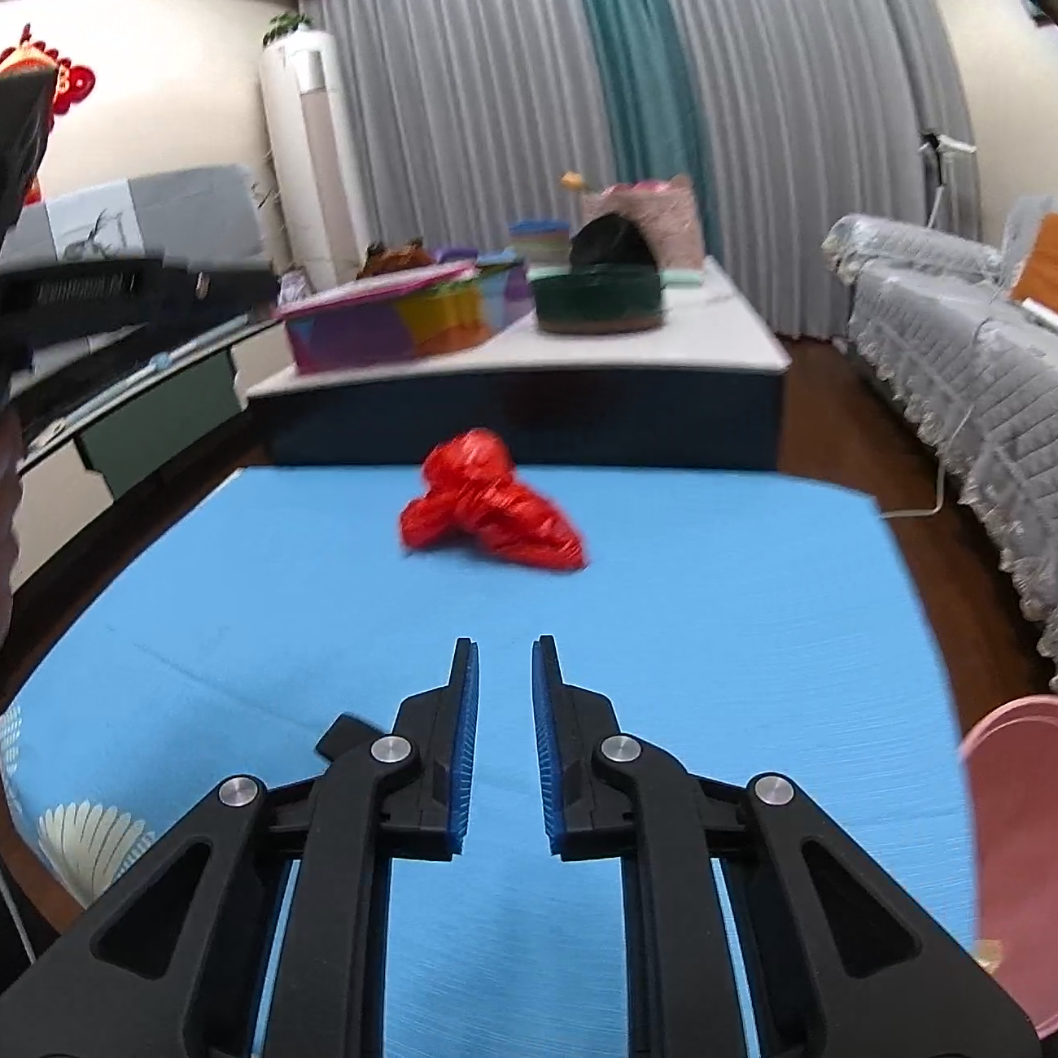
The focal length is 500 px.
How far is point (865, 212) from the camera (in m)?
1.364
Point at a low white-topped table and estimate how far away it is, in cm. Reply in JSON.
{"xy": [732, 334], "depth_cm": 43.4}
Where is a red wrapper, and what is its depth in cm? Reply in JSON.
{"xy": [496, 505], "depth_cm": 33.7}
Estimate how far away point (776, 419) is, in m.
0.369
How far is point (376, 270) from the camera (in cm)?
57.4
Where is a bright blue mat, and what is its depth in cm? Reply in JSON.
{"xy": [708, 587], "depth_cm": 30.1}
